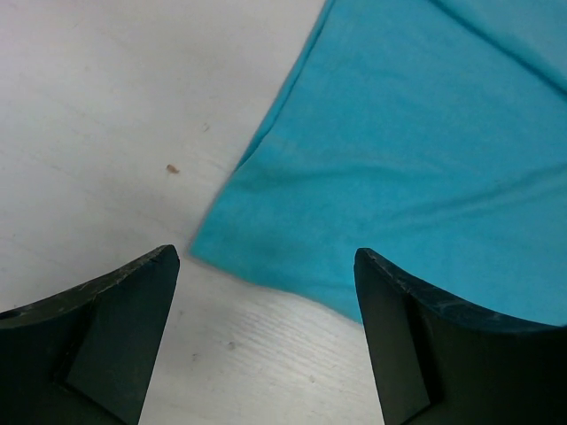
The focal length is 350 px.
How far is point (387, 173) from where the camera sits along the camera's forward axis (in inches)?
8.28

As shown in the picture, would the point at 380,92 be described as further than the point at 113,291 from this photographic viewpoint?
Yes

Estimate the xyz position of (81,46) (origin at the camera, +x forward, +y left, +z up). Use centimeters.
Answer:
(17.7, 10.1, 8.7)

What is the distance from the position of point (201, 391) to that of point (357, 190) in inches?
5.78

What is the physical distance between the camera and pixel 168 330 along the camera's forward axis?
0.627 feet

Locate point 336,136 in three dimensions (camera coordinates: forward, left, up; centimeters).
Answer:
(20.3, -3.5, 4.6)

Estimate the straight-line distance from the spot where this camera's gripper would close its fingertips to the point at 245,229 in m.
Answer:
0.05

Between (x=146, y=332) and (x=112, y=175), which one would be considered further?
(x=112, y=175)

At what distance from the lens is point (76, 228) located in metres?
0.18

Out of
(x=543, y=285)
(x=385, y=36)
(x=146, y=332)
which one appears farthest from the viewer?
(x=543, y=285)

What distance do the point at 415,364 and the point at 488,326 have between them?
0.03 meters

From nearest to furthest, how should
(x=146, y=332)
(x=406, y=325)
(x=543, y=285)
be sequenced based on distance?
(x=406, y=325) < (x=146, y=332) < (x=543, y=285)

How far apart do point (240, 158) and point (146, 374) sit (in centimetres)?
11.8

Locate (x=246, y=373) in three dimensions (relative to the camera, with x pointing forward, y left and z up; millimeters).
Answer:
(200, 17, -91)

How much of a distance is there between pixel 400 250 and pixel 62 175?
0.20 metres

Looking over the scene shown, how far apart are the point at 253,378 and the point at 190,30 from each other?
0.650 ft

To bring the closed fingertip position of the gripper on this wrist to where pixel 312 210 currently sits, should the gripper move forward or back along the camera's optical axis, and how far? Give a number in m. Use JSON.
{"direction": "forward", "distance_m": 0.053}

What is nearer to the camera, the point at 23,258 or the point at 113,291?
the point at 113,291

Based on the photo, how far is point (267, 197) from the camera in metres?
0.20

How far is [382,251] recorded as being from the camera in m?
0.21

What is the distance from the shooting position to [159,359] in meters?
0.19

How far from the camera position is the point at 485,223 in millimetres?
224

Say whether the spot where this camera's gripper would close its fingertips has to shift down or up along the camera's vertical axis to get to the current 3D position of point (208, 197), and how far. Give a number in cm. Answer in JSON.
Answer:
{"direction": "up", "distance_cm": 2.7}

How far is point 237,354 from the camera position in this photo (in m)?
0.20

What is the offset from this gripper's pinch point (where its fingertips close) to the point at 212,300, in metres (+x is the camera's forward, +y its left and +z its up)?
(0.045, 0.031, -0.031)

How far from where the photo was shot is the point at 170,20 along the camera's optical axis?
185 mm

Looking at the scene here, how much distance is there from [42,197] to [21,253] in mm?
31
